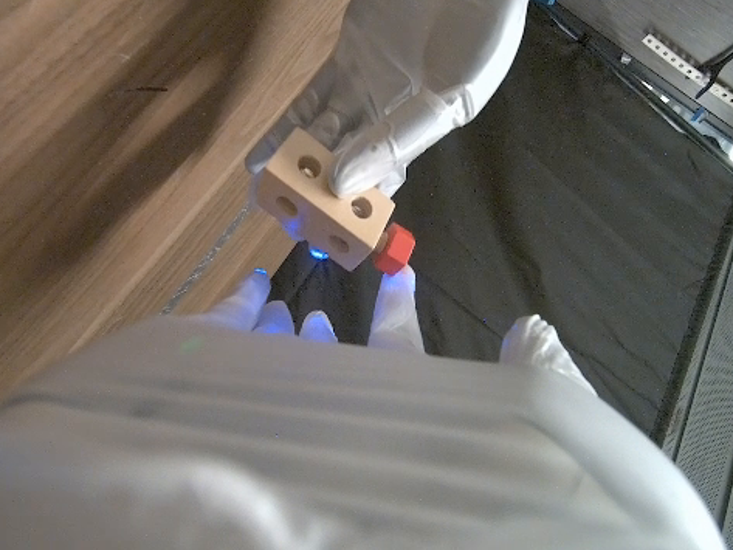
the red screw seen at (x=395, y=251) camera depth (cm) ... 18.4
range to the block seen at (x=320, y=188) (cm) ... 17.1
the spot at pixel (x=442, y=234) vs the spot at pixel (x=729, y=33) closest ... spot at pixel (x=442, y=234)
